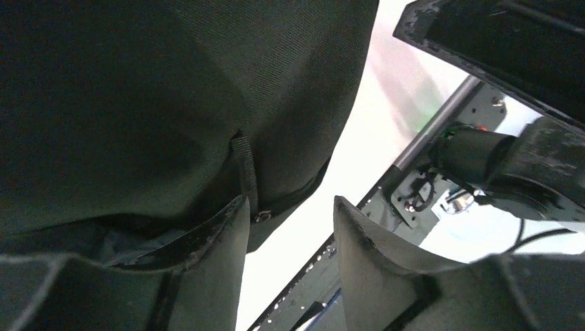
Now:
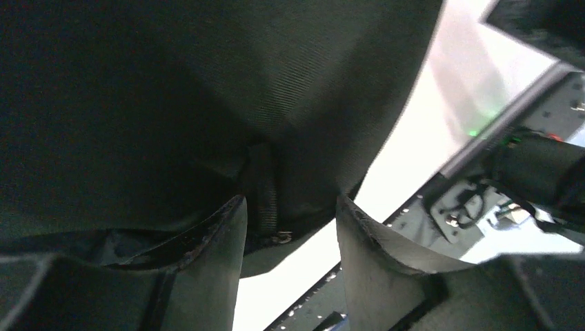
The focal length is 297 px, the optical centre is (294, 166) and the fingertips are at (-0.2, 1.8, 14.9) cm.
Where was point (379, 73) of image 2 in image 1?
[332, 76]
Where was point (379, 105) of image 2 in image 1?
[334, 101]
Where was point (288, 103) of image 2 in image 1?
[261, 103]
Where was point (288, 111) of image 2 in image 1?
[261, 110]
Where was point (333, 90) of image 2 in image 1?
[296, 92]
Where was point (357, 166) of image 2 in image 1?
[322, 152]
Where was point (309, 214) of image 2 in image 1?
[286, 194]
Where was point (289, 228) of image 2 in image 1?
[269, 208]
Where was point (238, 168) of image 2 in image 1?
[223, 158]
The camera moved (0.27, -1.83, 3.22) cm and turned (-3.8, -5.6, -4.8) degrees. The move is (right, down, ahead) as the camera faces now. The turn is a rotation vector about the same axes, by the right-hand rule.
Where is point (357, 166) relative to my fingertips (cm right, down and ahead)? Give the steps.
In image 1: (322, 152)
Lens distortion: small
Without the rotation = (322, 152) rotated by (3.8, 5.6, 4.8) degrees = (354, 136)
Disparity in y = 136 - 166 = -30 px
Pixels from centre = 136 - 166 = -30 px
Depth = (focal length * move down - pixels from centre * move ahead) / disparity = (297 * (-1.83) - (-30) * 3.22) / (-30) = (-543.51 - (-96.6)) / (-30) = -446.91 / (-30) = 14.9 cm
Right of the camera = (x - centre x) * depth / focal length = (357 - 294) * 14.9 / 297 = 3.2 cm
Down from the camera = (y - centre y) * depth / focal length = (166 - 166) * 14.9 / 297 = 0.0 cm
From the fingertips = (right, down, depth) - fingertips = (3.2, 0.0, 14.9) - (-0.2, 1.8, 14.9) = (3.4, -1.8, 0.0) cm
Between the fingers? maybe
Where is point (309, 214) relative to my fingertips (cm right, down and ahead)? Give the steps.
In image 1: (286, 194)
Lens distortion: small
Without the rotation = (286, 194) rotated by (3.8, 5.6, 4.8) degrees = (314, 175)
Disparity in y = 175 - 214 = -39 px
Pixels from centre = 175 - 166 = 9 px
Depth = (focal length * move down - pixels from centre * move ahead) / disparity = (297 * (-1.83) - 9 * 3.22) / (-39) = (-543.51 - 28.98) / (-39) = -572.49 / (-39) = 14.7 cm
Right of the camera = (x - centre x) * depth / focal length = (309 - 294) * 14.7 / 297 = 0.7 cm
Down from the camera = (y - centre y) * depth / focal length = (214 - 166) * 14.7 / 297 = 2.4 cm
From the fingertips = (right, down, depth) - fingertips = (0.7, 2.4, 14.7) - (-0.2, 1.8, 14.9) = (0.9, 0.6, -0.2) cm
Between the fingers? yes
